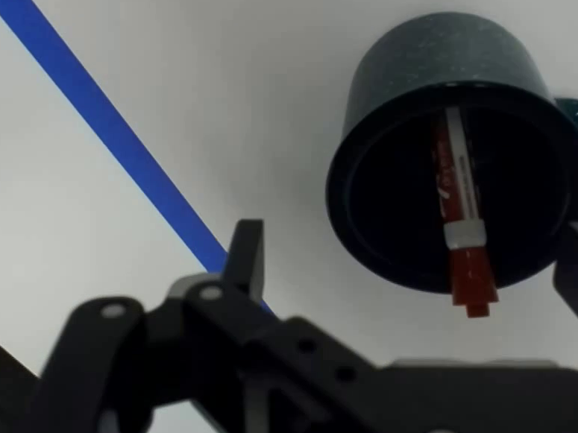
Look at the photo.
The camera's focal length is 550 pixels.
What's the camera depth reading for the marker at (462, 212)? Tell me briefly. It's 225 millimeters away.
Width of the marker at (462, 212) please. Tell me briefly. I'd estimate 15 millimeters.
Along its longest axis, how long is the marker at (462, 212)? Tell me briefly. 80 millimeters end to end.
